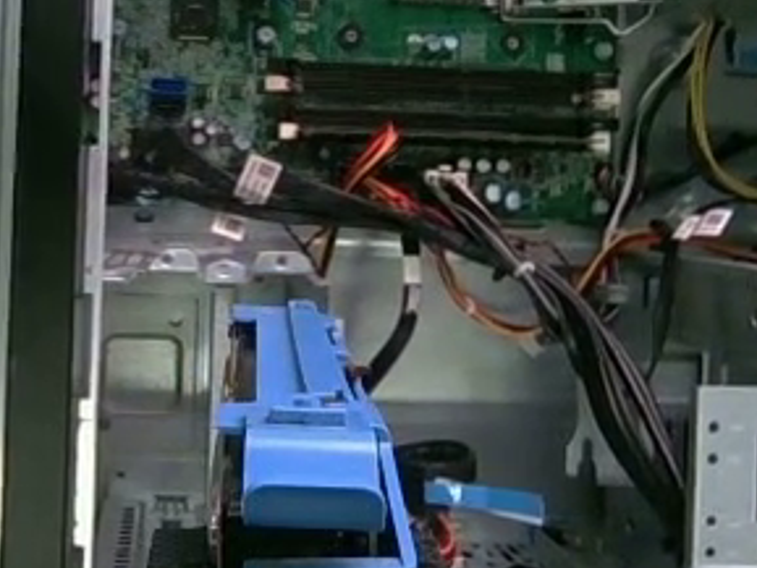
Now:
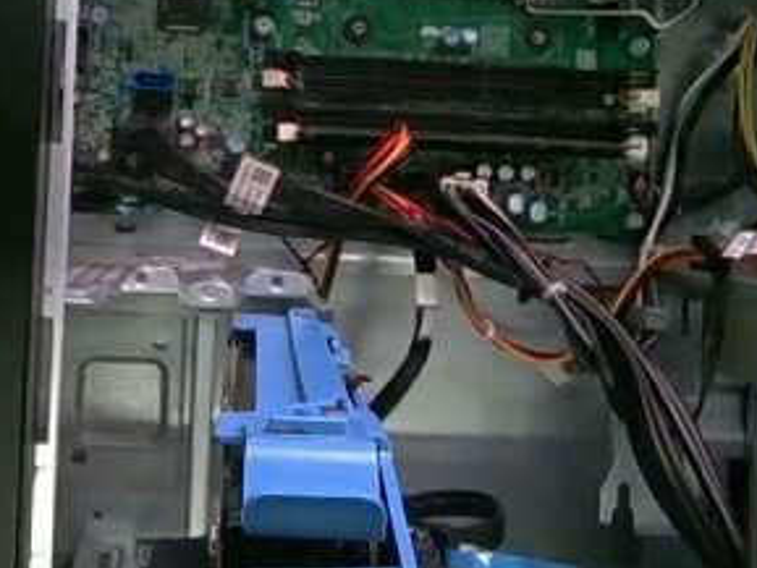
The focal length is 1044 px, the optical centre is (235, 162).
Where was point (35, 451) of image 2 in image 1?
[79, 405]
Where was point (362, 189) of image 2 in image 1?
[355, 181]
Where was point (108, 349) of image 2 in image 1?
[129, 326]
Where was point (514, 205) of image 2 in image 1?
[491, 194]
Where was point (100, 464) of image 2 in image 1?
[123, 430]
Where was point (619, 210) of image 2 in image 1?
[586, 197]
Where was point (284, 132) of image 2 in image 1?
[285, 131]
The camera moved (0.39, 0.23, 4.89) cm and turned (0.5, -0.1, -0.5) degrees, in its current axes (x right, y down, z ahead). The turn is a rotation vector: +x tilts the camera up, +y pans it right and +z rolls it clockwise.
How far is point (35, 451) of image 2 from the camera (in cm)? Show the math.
Match in image 1: (79, 405)
Lens distortion: small
Without the rotation = (79, 405) rotated by (-0.5, 0.1, 0.5) degrees = (78, 413)
Disparity in x = 78 - 35 = 43 px
Pixels from centre = 78 - 235 = -157 px
Depth = (focal length · move right - pixels from centre · move ahead) / disparity = (1044 · 0.39 - (-157) · 4.89) / 43 = (407.16 - (-767.73)) / 43 = 1174.89 / 43 = 27.3 cm
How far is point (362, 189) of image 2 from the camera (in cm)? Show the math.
Match in image 1: (355, 181)
Lens distortion: small
Without the rotation = (355, 181) rotated by (-0.5, 0.1, 0.5) degrees = (357, 191)
Disparity in x = 357 - 362 = -5 px, too small to triangulate
Depth by eye ≈ 36.5 cm
